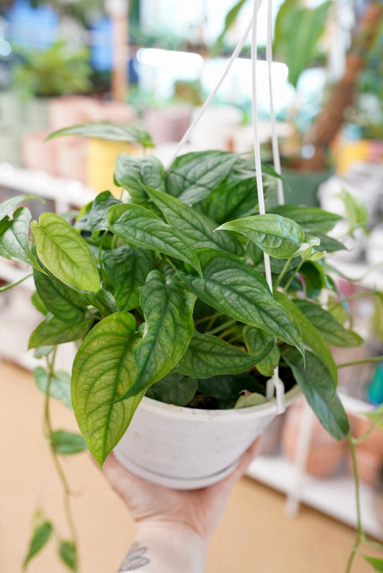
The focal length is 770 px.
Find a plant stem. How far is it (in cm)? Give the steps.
Position in the image: (54, 454)
Opposite edges: (54, 348), (76, 570)
Apparent size = sqrt((76 - 54)^2 + (570 - 348)^2) = 223 px
Physical size: about 25.0 cm
Depth = focal length * physical size / apparent size = 770 * 25.0 / 223 = 86.3 cm
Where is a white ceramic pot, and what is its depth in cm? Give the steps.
Position in the image: (190, 441)
Opposite edges: (116, 457), (300, 393)
Apparent size = sqrt((300 - 116)^2 + (457 - 393)^2) = 195 px
Physical size: about 17.7 cm
Depth = focal length * physical size / apparent size = 770 * 17.7 / 195 = 69.9 cm
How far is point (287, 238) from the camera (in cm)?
56.8
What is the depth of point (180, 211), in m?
0.626
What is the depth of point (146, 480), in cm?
77.7
